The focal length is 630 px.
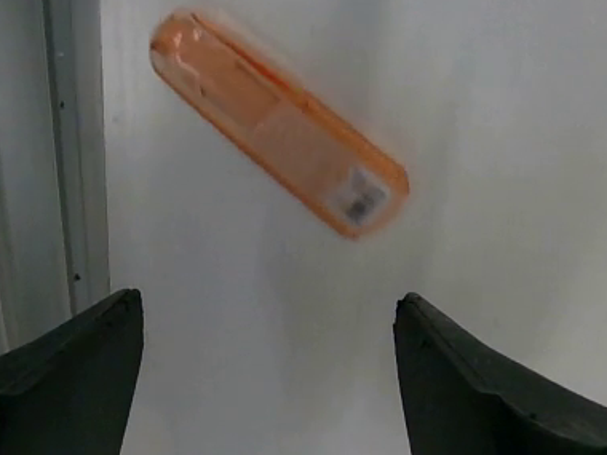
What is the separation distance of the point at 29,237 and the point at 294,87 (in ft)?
0.37

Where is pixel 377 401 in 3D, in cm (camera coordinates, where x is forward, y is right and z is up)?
(24.1, 2.8, -6.7)

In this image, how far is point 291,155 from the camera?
0.18 m

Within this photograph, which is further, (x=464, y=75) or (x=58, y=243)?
(x=58, y=243)

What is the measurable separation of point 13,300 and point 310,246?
120 mm

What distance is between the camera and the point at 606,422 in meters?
0.07

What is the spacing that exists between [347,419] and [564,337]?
8.7cm

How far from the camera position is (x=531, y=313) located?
214mm

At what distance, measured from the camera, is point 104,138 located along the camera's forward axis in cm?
19.4

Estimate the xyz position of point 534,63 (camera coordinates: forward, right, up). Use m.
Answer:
(0.171, 0.063, 0.045)

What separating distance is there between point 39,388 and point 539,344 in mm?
179

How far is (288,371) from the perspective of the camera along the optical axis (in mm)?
237

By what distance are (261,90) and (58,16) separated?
0.208ft

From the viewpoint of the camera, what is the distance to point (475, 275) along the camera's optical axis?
0.21 metres

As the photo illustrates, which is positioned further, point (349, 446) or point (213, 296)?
point (349, 446)

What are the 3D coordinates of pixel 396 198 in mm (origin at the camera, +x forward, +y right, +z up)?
(182, 27, 8)

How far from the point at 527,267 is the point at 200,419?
0.463ft

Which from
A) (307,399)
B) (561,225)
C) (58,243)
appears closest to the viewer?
(561,225)

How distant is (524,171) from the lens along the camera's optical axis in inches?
7.40

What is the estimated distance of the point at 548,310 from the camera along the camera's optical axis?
213mm

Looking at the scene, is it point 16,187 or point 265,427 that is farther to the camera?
point 265,427

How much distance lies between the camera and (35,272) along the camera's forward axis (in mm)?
228

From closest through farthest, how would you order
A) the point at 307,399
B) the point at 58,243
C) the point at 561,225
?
the point at 561,225 → the point at 58,243 → the point at 307,399
